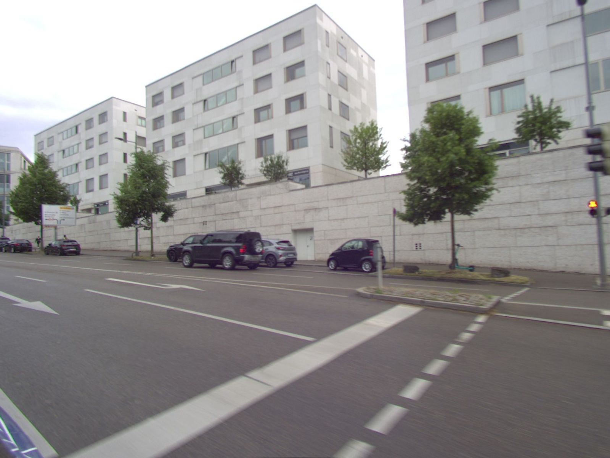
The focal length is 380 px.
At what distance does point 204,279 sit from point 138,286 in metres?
3.19

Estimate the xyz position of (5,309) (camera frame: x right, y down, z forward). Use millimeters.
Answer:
(-6313, 1647, 7937)

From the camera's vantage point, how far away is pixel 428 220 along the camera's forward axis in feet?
55.3

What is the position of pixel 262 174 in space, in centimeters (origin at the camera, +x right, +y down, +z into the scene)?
(-353, -430, 3103)

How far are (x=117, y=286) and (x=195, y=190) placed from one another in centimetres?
3180

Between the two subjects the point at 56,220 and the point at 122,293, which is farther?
the point at 56,220

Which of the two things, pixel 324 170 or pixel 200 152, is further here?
pixel 200 152

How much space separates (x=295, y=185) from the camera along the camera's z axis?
96.2 feet

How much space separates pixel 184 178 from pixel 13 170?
49.5 m

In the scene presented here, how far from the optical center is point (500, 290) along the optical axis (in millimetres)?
13137

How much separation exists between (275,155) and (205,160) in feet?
32.5

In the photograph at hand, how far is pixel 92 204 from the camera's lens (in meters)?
55.0

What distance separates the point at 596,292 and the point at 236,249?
14.0m

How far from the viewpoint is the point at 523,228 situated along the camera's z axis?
2001 centimetres

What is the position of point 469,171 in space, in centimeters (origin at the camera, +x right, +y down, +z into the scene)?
(636, -216, 1478)

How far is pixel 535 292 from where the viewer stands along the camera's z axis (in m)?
12.7

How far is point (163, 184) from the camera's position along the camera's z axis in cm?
2772

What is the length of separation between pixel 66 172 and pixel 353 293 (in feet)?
216

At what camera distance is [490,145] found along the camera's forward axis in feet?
51.6

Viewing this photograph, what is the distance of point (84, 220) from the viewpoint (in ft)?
152

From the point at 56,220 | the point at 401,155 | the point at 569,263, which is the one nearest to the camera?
the point at 569,263

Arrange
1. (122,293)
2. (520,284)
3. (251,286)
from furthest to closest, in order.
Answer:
(520,284) > (251,286) > (122,293)

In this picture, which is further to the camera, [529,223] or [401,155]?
[401,155]
